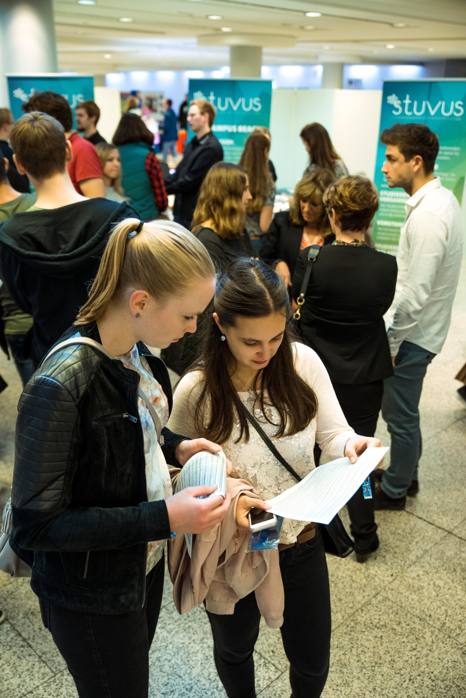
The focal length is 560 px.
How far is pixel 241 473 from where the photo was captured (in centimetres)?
146

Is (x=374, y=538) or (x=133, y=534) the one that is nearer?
(x=133, y=534)

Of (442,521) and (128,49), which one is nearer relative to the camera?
(442,521)

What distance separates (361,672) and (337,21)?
9004 mm

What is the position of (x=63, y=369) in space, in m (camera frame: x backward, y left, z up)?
(-1.03, 0.31, -0.04)

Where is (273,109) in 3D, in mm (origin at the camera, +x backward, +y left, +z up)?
(-10023, -720, 4294)

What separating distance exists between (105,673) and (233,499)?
0.46 metres

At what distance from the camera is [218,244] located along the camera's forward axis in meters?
2.81

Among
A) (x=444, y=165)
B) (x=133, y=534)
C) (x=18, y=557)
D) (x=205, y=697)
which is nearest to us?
(x=133, y=534)

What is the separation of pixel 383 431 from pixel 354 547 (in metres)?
1.35

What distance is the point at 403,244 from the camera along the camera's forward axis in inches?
106

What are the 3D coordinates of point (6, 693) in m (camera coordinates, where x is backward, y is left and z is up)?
(-1.96, 0.79, -1.21)

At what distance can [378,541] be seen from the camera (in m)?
2.64

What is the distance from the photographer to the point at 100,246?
2.00 meters

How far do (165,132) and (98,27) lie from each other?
455cm

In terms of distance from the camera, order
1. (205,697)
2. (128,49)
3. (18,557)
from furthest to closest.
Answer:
1. (128,49)
2. (205,697)
3. (18,557)

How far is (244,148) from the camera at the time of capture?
538 cm

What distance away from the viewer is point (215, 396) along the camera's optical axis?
147 centimetres

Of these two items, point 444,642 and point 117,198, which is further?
point 117,198

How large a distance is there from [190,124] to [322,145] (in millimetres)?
1423

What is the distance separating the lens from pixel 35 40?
6.08 meters

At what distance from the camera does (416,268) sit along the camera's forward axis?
2568 millimetres

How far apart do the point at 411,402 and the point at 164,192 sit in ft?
9.82
